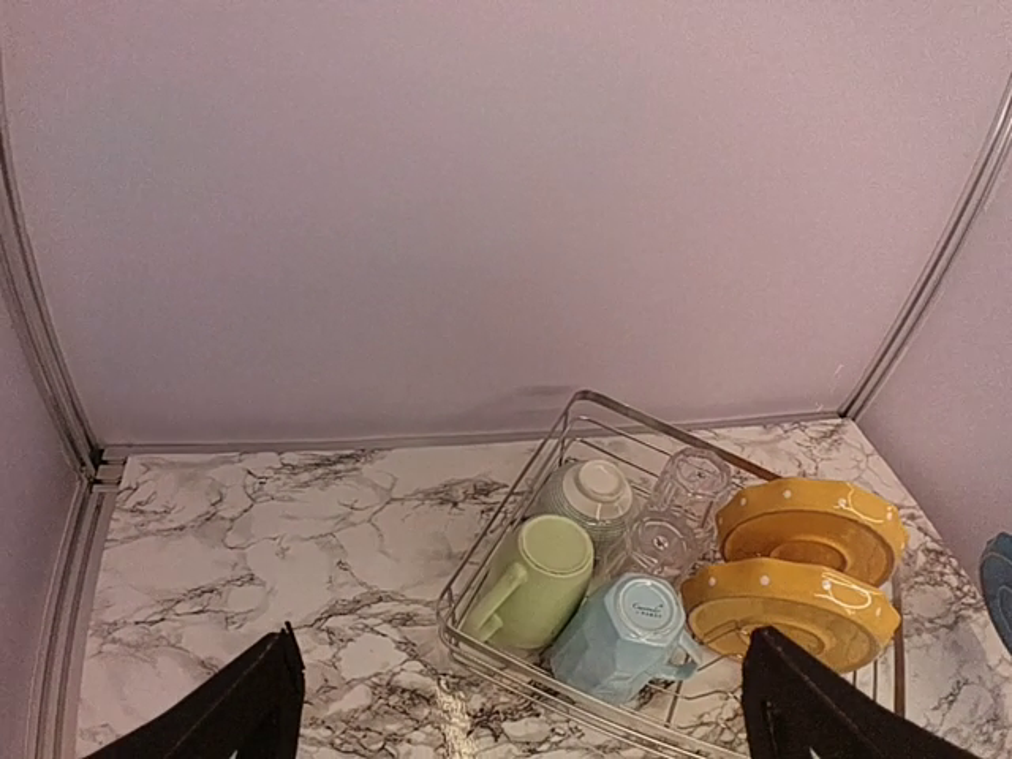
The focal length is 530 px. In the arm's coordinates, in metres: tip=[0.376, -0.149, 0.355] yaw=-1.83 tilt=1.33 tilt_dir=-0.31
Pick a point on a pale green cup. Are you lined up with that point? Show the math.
Pale green cup: pixel (532, 592)
Going straight down, the gripper lands: below the image
Offset right in the image ≈ 0.060 m
Offset up in the image ≈ 0.157 m
Image right, in the arm's axes = (cos(yaw), sin(yaw)) = (cos(-1.83), sin(-1.83)) = (-0.256, -0.967)
Image up, in the arm's axes = (-sin(yaw), cos(yaw)) = (0.967, -0.256)
Move = offset right · image right + offset up · image up = 0.060 · (-0.256, -0.967) + 0.157 · (0.967, -0.256) = (0.136, -0.098) m
Goal = tip + move = (0.376, -0.149) + (0.136, -0.098) = (0.512, -0.247) m
Length of the move = √(0.136² + (-0.098)²) = 0.168 m
Lined up (within 0.02 m)? 0.168 ≥ 0.02, so no
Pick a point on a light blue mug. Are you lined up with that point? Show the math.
Light blue mug: pixel (620, 644)
Going straight down, the gripper lands: below the image
Offset right in the image ≈ 0.114 m
Offset up in the image ≈ 0.107 m
Image right, in the arm's axes = (cos(yaw), sin(yaw)) = (cos(-1.83), sin(-1.83)) = (-0.256, -0.967)
Image up, in the arm's axes = (-sin(yaw), cos(yaw)) = (0.967, -0.256)
Move = offset right · image right + offset up · image up = 0.114 · (-0.256, -0.967) + 0.107 · (0.967, -0.256) = (0.074, -0.138) m
Goal = tip + move = (0.376, -0.149) + (0.074, -0.138) = (0.450, -0.287) m
Length of the move = √(0.074² + (-0.138)²) = 0.157 m
Lined up (within 0.02 m)? 0.157 ≥ 0.02, so no
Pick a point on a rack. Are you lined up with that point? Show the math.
Rack: pixel (690, 718)
Going straight down, the gripper lands: below the image
Offset right in the image ≈ 0.230 m
Offset up in the image ≈ 0.089 m
Image right, in the arm's axes = (cos(yaw), sin(yaw)) = (cos(-1.83), sin(-1.83)) = (-0.256, -0.967)
Image up, in the arm's axes = (-sin(yaw), cos(yaw)) = (0.967, -0.256)
Move = offset right · image right + offset up · image up = 0.230 · (-0.256, -0.967) + 0.089 · (0.967, -0.256) = (0.027, -0.245) m
Goal = tip + move = (0.376, -0.149) + (0.027, -0.245) = (0.403, -0.394) m
Length of the move = √(0.027² + (-0.245)²) = 0.246 m
Lined up (within 0.02 m)? 0.246 ≥ 0.02, so no
